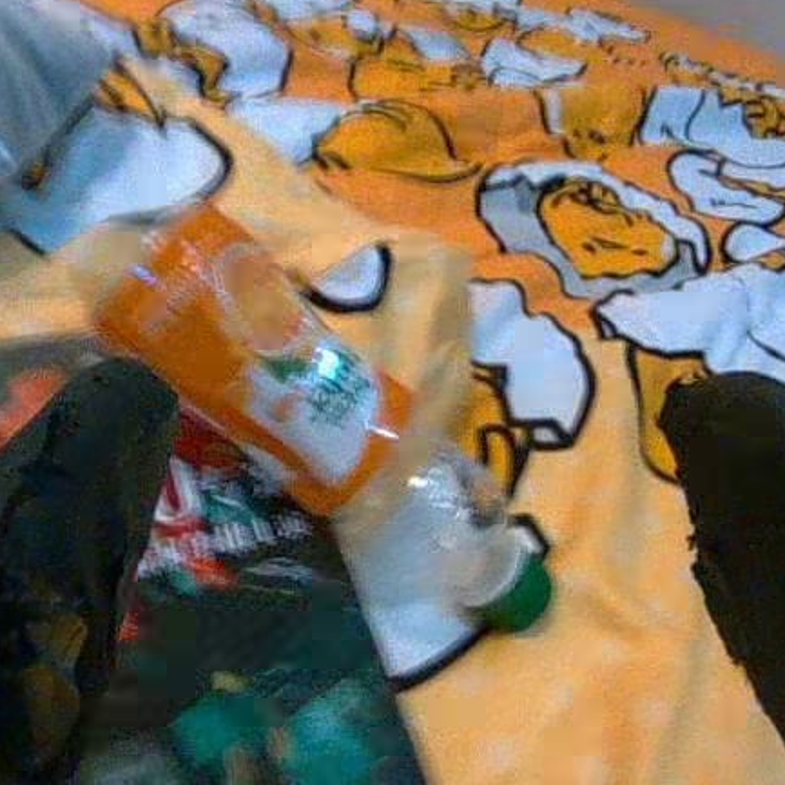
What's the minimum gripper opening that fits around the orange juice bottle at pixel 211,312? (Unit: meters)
0.044 m
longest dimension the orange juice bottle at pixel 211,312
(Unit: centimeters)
9.2 cm
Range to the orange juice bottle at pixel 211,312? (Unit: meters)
0.206 m
